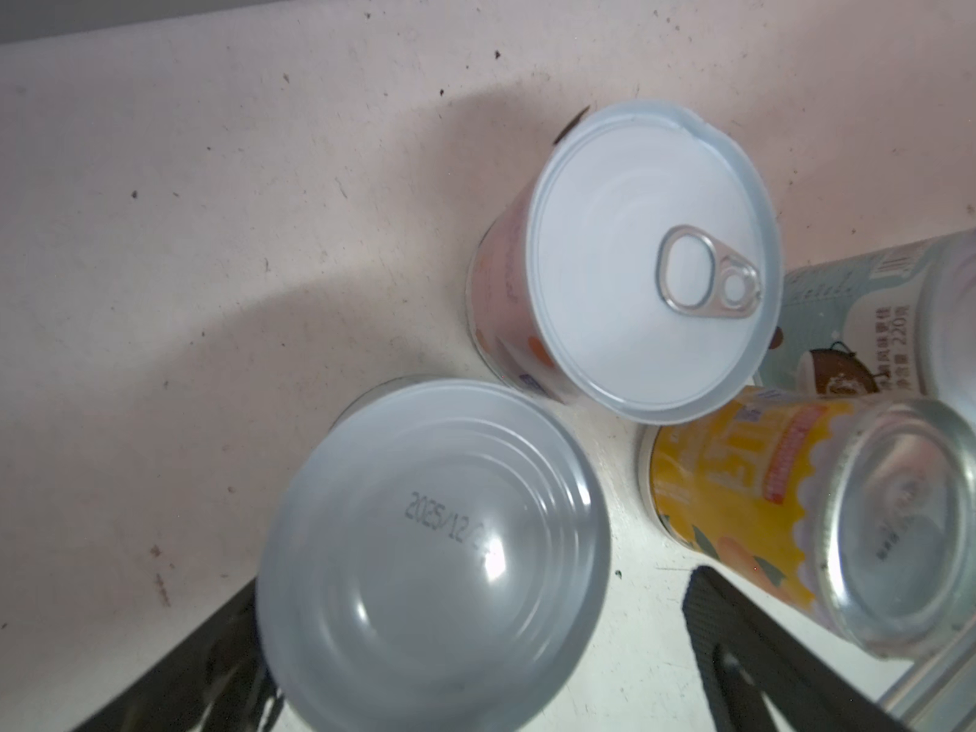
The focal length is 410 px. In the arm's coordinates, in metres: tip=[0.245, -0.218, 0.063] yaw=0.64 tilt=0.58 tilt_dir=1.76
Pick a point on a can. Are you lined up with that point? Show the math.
Can: pixel (836, 496)
Going straight down, the gripper lands at: (485, 595)
Error right in the picture ≈ 0.083 m
Error up in the picture ≈ 0.019 m
Picture right, in the arm's axes = (cos(yaw), sin(yaw)) = (cos(0.64), sin(0.64)) = (0.802, 0.597)
Picture up, in the arm's axes = (-sin(yaw), cos(yaw)) = (-0.597, 0.802)
Move = error right · picture right + error up · picture up = 0.083 · (0.802, 0.597) + 0.019 · (-0.597, 0.802) = (0.055, 0.065) m
New position = tip + move = (0.245, -0.218) + (0.055, 0.065) = (0.300, -0.153) m
Length of the move = √(0.055² + 0.065²) = 0.085 m
Lined up (within 0.02 m)? 0.085 ≥ 0.02, so no
